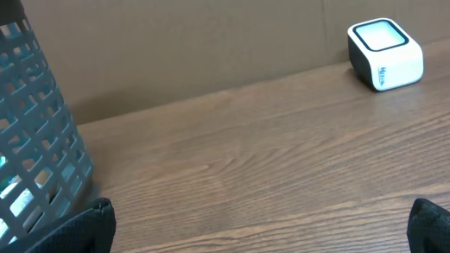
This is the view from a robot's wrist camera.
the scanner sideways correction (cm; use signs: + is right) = 21
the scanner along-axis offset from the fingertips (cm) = 38
